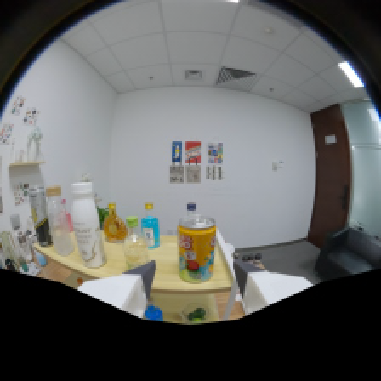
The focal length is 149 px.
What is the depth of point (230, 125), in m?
1.910
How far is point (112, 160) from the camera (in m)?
1.922
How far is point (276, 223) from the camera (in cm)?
211.1
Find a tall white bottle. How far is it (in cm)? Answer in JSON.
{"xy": [85, 225], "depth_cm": 18.6}
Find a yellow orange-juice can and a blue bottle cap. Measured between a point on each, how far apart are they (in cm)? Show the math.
Yellow orange-juice can: at (196, 249), depth ~ 18.3 cm
Blue bottle cap: at (191, 206), depth ~ 30.0 cm
Difference across the image ~ 4.5 cm
Depth difference = 30.0 - 18.3 = 11.7 cm
Total distance = sqrt(difference across the image**2 + depth difference**2) = sqrt(4.5**2 + 11.7**2) = 12.5 cm
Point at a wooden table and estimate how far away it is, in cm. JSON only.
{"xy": [170, 278], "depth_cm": 20.5}
